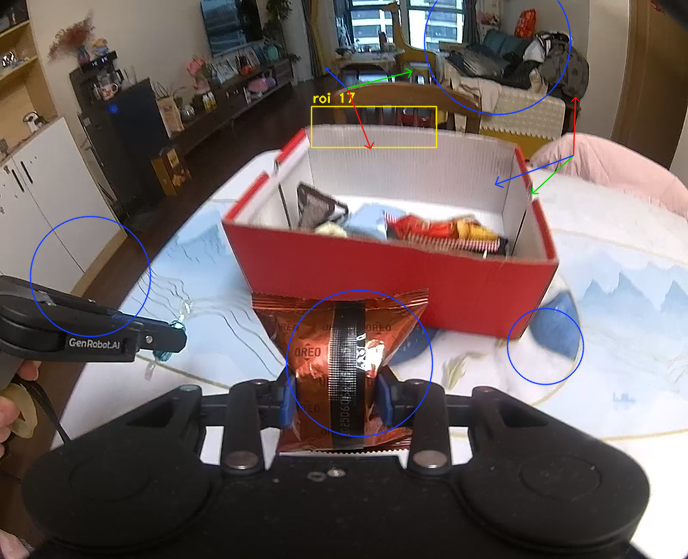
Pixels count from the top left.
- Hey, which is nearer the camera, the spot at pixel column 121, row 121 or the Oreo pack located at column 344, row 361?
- That's the Oreo pack located at column 344, row 361.
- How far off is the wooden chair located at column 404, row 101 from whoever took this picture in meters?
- Roughly 0.82 meters.
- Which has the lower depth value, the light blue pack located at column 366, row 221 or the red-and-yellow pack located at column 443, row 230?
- The red-and-yellow pack is closest.
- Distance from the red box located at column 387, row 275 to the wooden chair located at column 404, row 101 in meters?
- It's about 0.81 meters.
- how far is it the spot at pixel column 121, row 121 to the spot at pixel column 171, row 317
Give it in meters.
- About 2.06 meters.
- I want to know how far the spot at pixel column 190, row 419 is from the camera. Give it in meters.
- It's roughly 0.07 meters from the lens.
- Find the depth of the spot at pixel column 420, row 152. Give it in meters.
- 0.37 meters or so.
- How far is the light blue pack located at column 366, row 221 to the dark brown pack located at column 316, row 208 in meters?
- Around 0.06 meters, point to point.
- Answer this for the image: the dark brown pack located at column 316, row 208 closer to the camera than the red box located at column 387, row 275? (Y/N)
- N
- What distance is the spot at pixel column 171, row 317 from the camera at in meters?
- 0.35 meters from the camera.
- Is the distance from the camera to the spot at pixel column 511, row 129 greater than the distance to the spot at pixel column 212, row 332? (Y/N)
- Y
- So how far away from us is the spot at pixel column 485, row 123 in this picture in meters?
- About 1.55 meters from the camera.
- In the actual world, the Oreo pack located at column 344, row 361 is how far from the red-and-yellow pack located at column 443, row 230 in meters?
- Looks like 0.22 meters.
